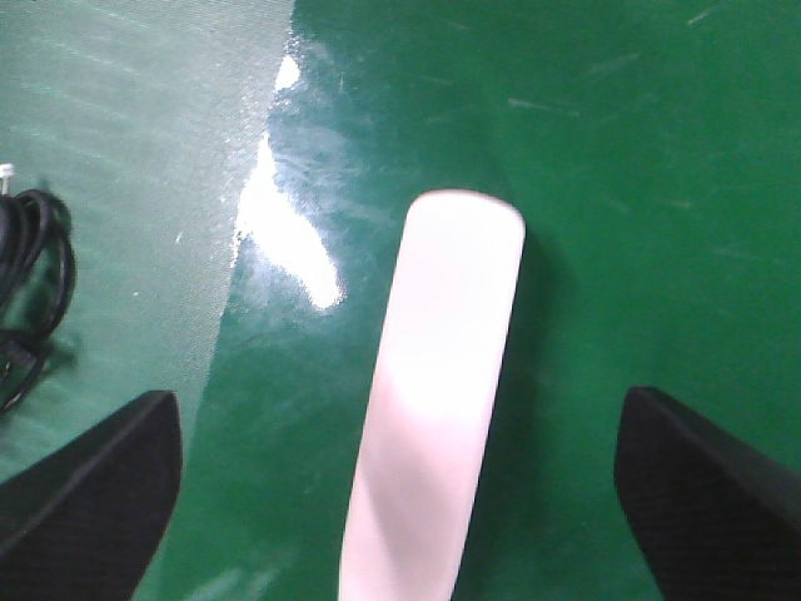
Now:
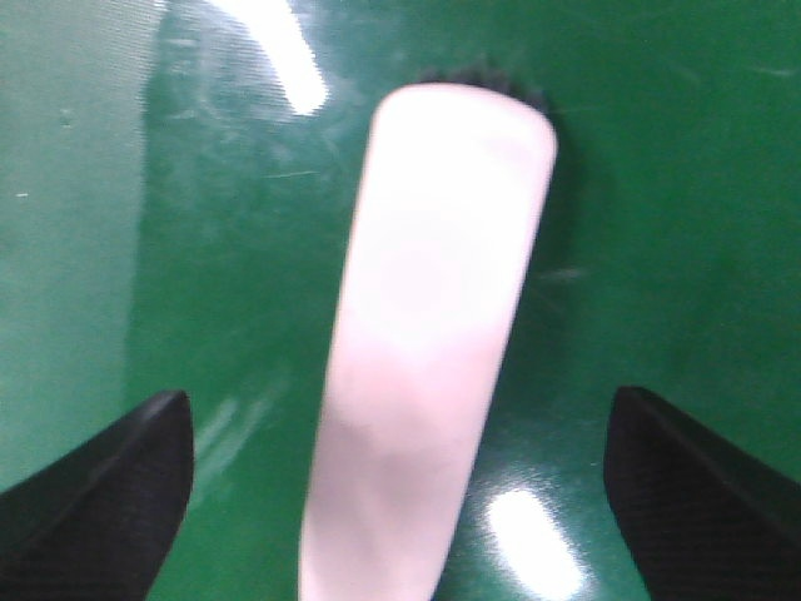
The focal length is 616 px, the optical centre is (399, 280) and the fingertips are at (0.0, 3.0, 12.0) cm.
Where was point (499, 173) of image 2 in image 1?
[488, 245]
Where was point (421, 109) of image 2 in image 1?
[437, 206]
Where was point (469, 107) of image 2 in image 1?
[467, 204]
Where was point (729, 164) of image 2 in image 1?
[658, 267]
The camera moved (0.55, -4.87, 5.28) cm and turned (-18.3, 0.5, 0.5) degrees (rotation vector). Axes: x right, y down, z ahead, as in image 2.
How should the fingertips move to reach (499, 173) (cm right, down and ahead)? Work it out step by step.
In image 1: (488, 245)
Lens distortion: small
Corrected for the turn = (488, 245) rotated by (18.3, -0.5, -0.5) degrees = (488, 36)
Parallax in y = 36 - 173 = -137 px
Pixels from centre = 36 - 280 = -244 px
Depth = (focal length * move down - pixels from centre * move ahead) / parallax = (616 * (-4.87) - (-244) * 5.28) / (-137) = (-2999.92 - (-1288.32)) / (-137) = -1711.6 / (-137) = 12.5 cm
Right of the camera = (x - centre x) * depth / focal length = (499 - 399) * 12.5 / 616 = 2.0 cm
Down from the camera = (y - centre y) * depth / focal length = (173 - 280) * 12.5 / 616 = -2.2 cm
Offset = (right, down, depth) - fingertips = (2.0, -2.2, 12.5) - (0.0, 3.0, 12.0) = (2.0, -5.2, 0.5) cm
Would the fingertips close on that exact spot? no
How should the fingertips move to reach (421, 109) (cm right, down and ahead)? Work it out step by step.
In image 1: (437, 206)
Lens distortion: small
Corrected for the turn = (437, 206) rotated by (18.3, -0.5, -0.5) degrees = (433, -9)
Parallax in y = -9 - 109 = -118 px
Pixels from centre = -9 - 280 = -289 px
Depth = (focal length * move down - pixels from centre * move ahead) / parallax = (616 * (-4.87) - (-289) * 5.28) / (-118) = (-2999.92 - (-1525.92)) / (-118) = -1474 / (-118) = 12.5 cm
Right of the camera = (x - centre x) * depth / focal length = (421 - 399) * 12.5 / 616 = 0.4 cm
Down from the camera = (y - centre y) * depth / focal length = (109 - 280) * 12.5 / 616 = -3.5 cm
Offset = (right, down, depth) - fingertips = (0.4, -3.5, 12.5) - (0.0, 3.0, 12.0) = (0.4, -6.5, 0.5) cm
Would the fingertips close on that exact spot? no
